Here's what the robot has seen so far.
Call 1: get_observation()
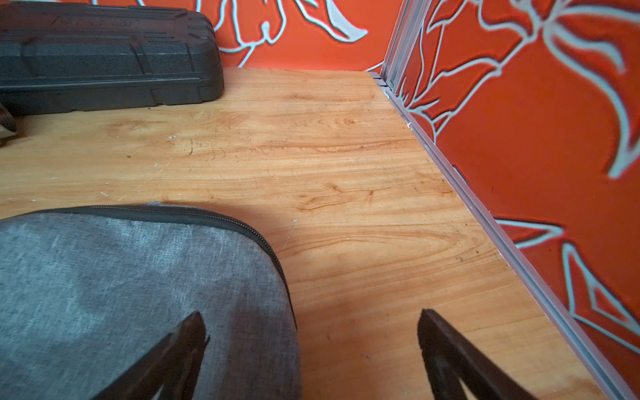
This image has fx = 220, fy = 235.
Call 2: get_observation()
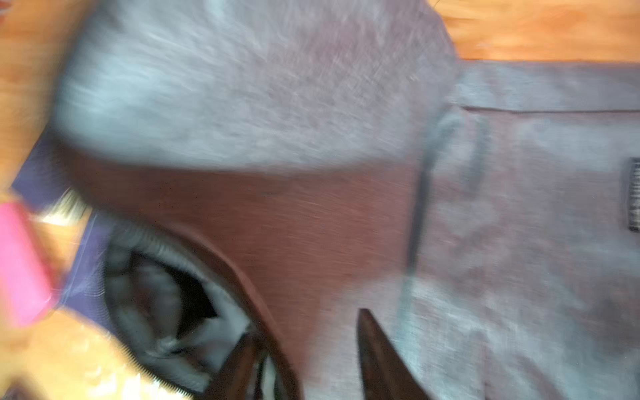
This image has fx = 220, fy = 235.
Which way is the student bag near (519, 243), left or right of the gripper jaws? Right
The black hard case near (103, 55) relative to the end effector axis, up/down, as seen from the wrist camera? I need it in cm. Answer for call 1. 10.3 cm up
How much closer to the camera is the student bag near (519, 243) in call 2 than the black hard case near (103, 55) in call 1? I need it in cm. 6.7 cm
